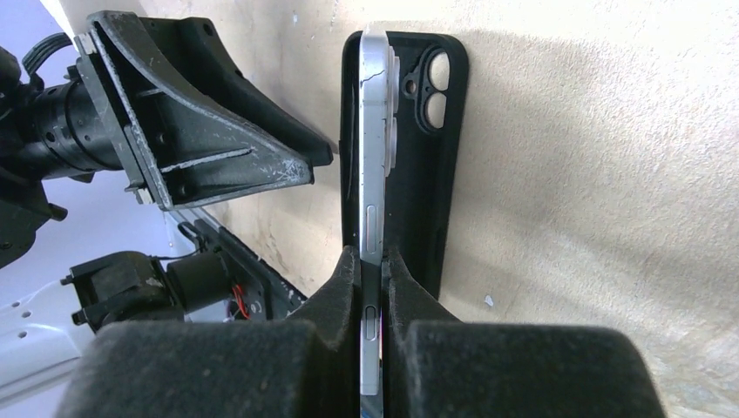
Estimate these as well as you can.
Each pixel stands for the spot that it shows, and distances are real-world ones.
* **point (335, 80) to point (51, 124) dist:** 16.8 cm.
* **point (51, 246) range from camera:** 57.0 cm.
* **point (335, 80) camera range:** 23.2 cm.
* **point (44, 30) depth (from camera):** 47.8 cm.
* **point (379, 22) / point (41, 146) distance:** 21.3 cm.
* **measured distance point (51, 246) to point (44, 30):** 30.7 cm.
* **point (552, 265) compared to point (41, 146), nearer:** Point (552, 265).
